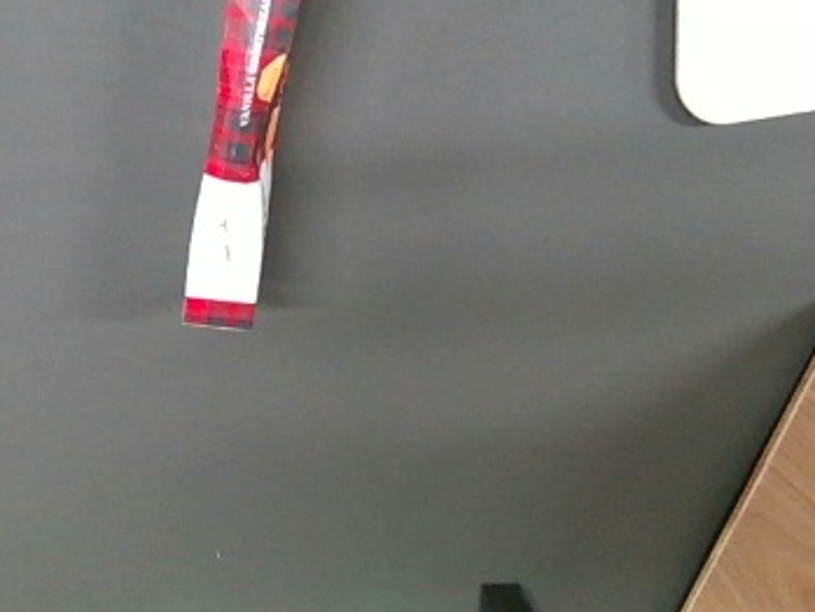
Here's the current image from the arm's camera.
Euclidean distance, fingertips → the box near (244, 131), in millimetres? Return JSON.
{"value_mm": 340}
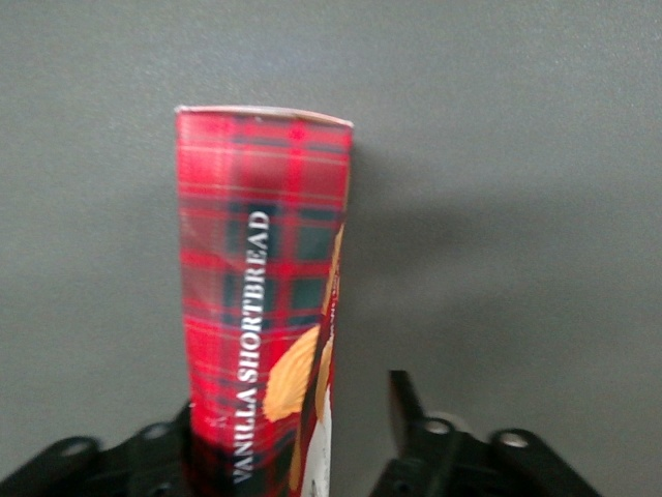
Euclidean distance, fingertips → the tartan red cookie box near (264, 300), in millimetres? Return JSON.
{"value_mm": 83}
